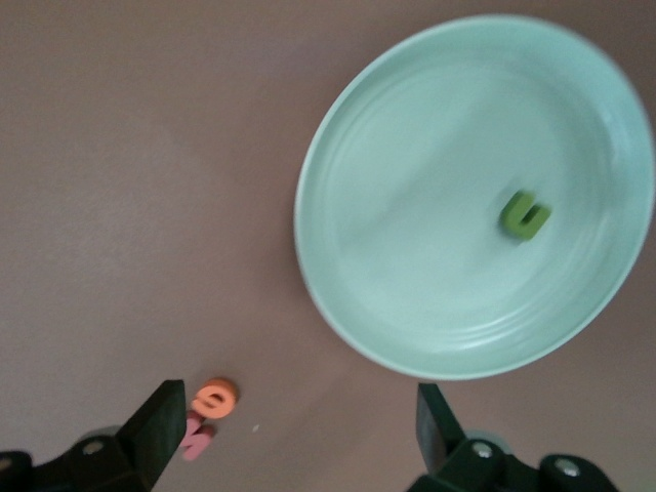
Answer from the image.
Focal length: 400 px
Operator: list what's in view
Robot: Plate, small foam-like letter shapes, black gripper fingers, brownish surface.
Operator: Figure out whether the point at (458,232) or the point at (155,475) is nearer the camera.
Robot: the point at (155,475)
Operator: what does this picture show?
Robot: A wrist camera view of a brownish surface with a pale green plate holding a small green U-shaped piece, orange and pink pieces near the left gripper finger, and black gripper parts along the bottom edge.
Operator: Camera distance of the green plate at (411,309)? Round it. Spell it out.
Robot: ten inches
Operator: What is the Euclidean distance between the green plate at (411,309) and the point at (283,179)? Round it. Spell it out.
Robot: four inches
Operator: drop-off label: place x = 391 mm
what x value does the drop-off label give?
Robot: 391 mm
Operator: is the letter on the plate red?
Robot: No, it's green.
